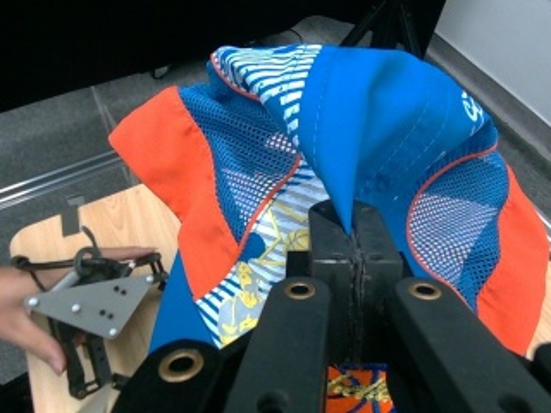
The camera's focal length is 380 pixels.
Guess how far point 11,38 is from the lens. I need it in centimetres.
I'd estimate 115.4 cm.
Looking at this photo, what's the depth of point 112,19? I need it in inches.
It's about 49.3 in away.
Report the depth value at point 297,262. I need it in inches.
Point 297,262 sits about 3.7 in away.
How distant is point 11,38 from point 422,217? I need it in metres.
1.396 m or so.
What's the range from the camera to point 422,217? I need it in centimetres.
Close to 13.5 cm.
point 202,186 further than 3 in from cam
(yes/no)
Yes
